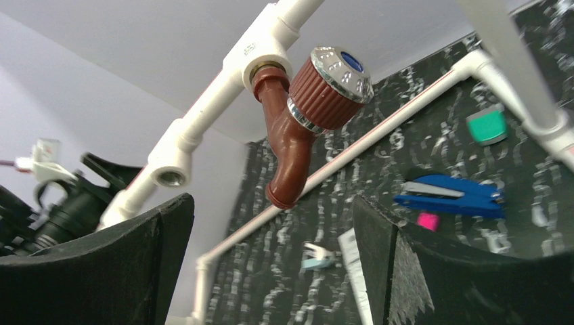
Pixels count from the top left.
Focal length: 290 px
In the photo, the brown faucet is found to the right of the gripper.
Ignoring sideways offset, the brown faucet is ahead of the fingertips along the tool axis by 3 cm.
